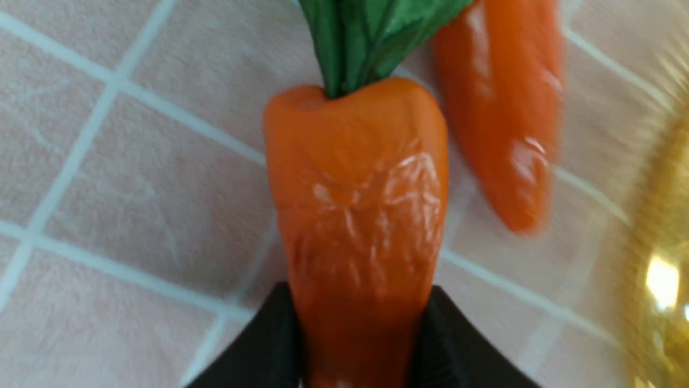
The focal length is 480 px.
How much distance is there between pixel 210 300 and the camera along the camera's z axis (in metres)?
0.134

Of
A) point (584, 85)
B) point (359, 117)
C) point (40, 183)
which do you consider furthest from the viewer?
point (584, 85)

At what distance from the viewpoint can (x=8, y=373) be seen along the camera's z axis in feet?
0.392

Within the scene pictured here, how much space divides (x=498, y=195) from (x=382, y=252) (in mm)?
65

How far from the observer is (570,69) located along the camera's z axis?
16.6 centimetres

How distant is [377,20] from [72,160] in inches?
3.19

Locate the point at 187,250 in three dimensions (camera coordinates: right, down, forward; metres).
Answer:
(-0.042, 0.014, 0.130)

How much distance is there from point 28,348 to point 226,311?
4.8cm

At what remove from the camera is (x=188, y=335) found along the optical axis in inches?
5.25

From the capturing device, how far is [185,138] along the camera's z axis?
126 mm

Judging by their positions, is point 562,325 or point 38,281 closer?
point 38,281

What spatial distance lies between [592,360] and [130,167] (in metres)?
0.172

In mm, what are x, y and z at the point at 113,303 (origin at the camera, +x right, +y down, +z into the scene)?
(-60, 26, 126)

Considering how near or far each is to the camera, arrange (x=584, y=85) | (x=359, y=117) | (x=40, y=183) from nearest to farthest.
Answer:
1. (x=359, y=117)
2. (x=40, y=183)
3. (x=584, y=85)

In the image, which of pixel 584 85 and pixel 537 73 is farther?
pixel 584 85

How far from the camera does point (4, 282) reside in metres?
0.116

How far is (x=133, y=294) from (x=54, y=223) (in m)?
0.026

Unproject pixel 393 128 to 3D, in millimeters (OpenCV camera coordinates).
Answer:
(9, -14, 92)

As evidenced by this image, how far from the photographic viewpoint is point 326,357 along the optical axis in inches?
3.94

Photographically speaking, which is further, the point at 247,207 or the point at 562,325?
the point at 562,325

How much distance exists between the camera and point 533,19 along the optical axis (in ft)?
0.414

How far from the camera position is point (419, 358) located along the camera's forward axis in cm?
10.2
